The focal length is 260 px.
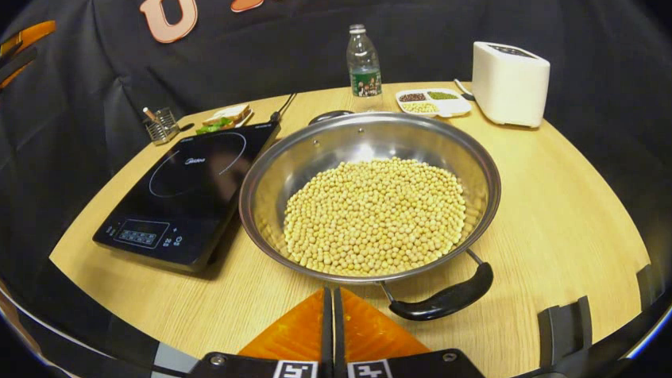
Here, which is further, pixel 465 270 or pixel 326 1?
pixel 326 1

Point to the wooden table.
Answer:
[559, 209]

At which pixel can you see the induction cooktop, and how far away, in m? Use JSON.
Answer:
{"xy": [181, 188], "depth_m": 0.317}

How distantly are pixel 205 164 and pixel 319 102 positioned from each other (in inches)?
16.27

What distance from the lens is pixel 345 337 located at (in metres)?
0.093

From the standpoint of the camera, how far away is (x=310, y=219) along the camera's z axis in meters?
0.287

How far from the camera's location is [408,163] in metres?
0.332

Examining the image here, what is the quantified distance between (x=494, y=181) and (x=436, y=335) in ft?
0.555

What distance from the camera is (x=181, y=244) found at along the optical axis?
22.9cm

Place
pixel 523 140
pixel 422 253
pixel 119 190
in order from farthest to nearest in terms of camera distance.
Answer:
pixel 119 190, pixel 523 140, pixel 422 253

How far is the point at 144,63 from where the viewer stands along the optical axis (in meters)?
0.715

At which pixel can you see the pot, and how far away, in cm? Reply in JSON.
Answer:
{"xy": [368, 197], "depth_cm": 30.0}

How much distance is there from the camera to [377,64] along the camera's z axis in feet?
1.393

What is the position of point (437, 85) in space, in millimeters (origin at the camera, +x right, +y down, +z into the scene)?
(289, -330, 623)

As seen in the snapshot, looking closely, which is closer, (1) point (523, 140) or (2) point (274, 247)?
(2) point (274, 247)

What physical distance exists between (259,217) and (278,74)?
0.713 meters

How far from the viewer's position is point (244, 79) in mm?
788

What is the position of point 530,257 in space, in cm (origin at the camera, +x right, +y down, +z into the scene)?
(19.7, 8.0, 19.2)

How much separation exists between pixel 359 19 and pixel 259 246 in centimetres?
78.7

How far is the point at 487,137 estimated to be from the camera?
14.90 inches
